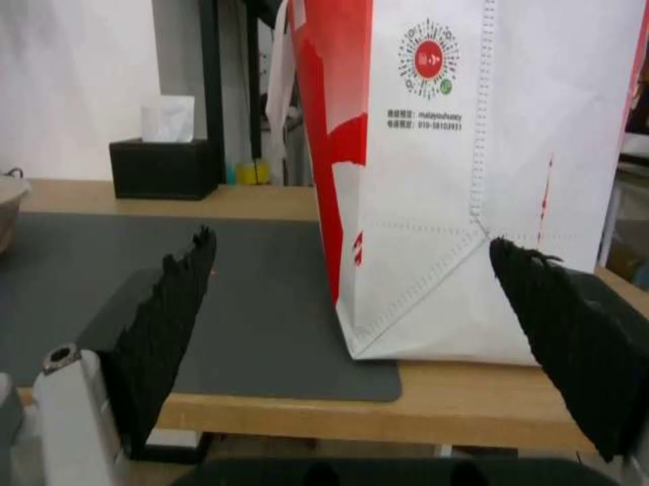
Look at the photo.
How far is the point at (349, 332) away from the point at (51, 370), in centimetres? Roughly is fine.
25 cm
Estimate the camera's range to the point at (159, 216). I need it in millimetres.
632 mm
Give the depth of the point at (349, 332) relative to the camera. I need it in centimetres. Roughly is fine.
30 cm
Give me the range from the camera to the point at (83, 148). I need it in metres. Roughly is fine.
0.88 m
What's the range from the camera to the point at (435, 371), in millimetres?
304 mm
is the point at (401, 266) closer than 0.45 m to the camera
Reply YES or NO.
YES
